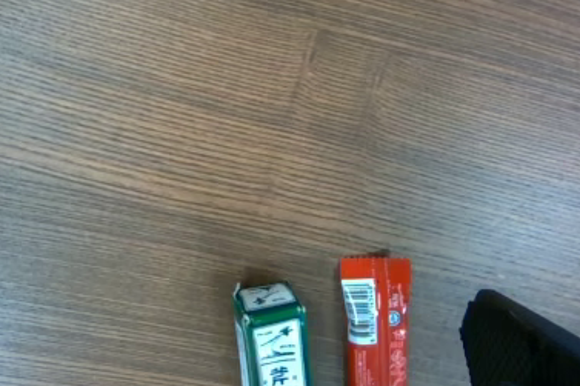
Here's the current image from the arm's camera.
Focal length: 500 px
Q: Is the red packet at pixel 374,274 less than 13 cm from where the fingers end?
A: No
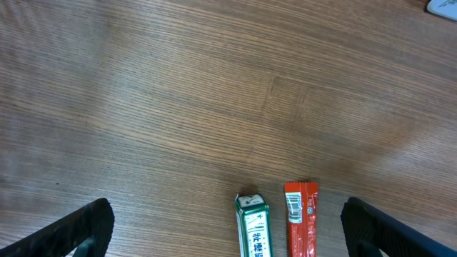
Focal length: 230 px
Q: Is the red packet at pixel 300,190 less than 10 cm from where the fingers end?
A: No
